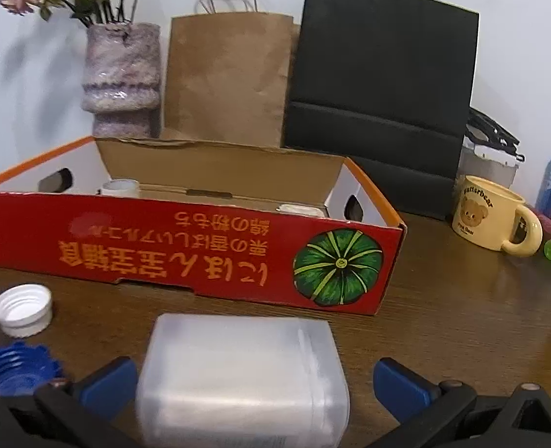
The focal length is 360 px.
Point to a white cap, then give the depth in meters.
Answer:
[22,301], 0.182 meters

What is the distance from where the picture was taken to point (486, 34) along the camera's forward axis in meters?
0.487

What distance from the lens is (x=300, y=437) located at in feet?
0.401

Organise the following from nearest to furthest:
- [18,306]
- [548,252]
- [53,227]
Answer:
[18,306] < [53,227] < [548,252]

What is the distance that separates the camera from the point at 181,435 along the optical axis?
119 mm

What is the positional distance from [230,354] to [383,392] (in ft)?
0.207

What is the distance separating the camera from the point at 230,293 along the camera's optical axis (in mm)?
241

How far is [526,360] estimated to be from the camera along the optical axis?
216 millimetres

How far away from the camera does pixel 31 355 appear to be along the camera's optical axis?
0.140 m

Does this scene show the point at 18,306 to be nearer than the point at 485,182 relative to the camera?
Yes

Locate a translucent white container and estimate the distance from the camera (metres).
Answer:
(240, 391), 0.126 metres

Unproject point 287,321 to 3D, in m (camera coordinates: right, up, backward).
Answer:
(0.006, -0.045, -0.164)

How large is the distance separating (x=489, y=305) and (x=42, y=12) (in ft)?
2.270

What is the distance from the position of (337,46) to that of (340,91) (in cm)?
6.4

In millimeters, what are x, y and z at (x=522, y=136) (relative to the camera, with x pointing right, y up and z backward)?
(452, 177, -540)

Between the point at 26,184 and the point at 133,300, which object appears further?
the point at 26,184

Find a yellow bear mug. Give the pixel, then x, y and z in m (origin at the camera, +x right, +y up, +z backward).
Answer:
[491,214], at (0.275, 0.020, -0.406)

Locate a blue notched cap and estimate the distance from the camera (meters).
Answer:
(17,369), 0.135 meters

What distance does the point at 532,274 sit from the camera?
14.63 inches

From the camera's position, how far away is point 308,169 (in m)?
0.430

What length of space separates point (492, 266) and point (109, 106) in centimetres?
56.2
